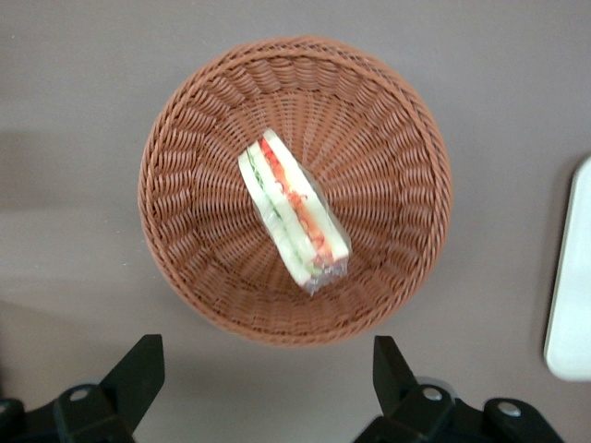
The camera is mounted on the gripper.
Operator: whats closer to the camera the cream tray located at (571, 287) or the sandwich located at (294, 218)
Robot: The sandwich
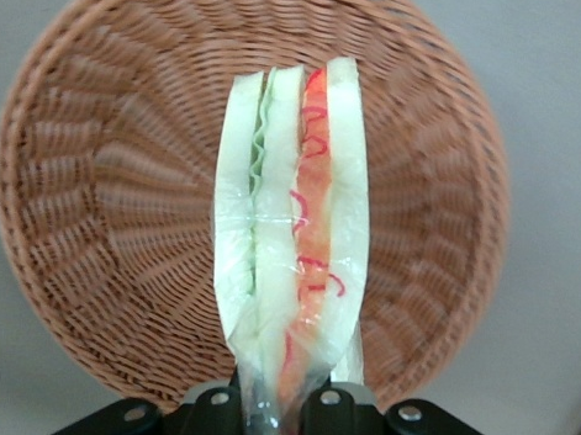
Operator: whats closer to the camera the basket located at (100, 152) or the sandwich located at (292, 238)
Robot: The sandwich
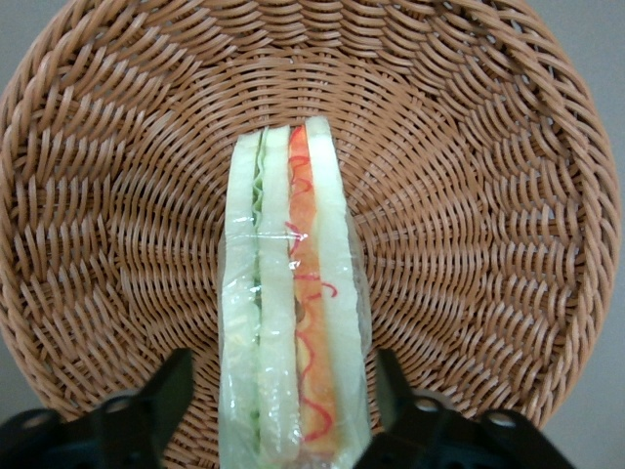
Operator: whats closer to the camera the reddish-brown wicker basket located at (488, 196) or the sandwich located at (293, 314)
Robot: The sandwich
